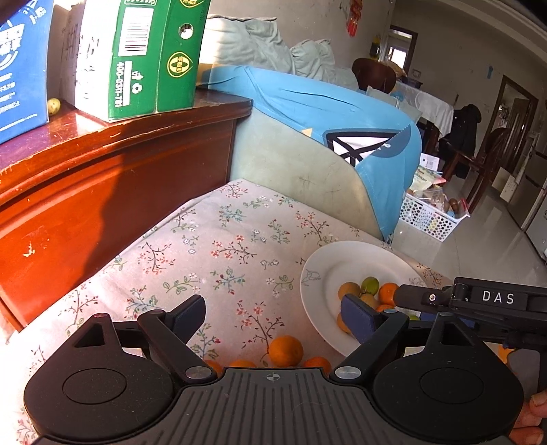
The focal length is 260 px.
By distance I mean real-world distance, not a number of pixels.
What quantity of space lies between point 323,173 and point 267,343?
0.285 m

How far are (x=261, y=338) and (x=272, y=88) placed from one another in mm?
377

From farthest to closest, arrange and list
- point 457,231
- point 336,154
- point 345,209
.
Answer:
1. point 457,231
2. point 345,209
3. point 336,154

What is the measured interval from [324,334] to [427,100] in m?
2.384

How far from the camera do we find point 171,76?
0.735 feet

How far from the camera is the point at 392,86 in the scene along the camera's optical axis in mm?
1617

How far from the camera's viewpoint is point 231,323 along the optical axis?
26.1 cm

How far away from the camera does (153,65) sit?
19.8 cm

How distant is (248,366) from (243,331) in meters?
0.054

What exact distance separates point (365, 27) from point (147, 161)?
8.647 feet

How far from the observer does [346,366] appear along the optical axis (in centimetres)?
6.2

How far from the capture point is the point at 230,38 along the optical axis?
506 millimetres

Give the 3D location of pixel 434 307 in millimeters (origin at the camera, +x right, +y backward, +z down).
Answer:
(118, -158, 52)

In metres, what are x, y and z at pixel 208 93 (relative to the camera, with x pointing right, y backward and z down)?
(-0.118, -0.395, -0.257)

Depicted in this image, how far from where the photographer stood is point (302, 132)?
1.283ft

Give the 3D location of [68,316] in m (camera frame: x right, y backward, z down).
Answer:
(-0.228, -0.204, 0.088)

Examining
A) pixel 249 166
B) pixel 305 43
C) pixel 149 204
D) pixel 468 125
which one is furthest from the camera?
pixel 468 125

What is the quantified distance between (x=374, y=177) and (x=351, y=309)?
29.7 centimetres

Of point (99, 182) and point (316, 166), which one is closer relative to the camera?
point (99, 182)

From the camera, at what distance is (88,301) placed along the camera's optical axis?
228 millimetres

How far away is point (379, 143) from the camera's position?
13.54 inches

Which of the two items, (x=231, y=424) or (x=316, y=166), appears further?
(x=316, y=166)

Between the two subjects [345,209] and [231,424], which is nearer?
[231,424]
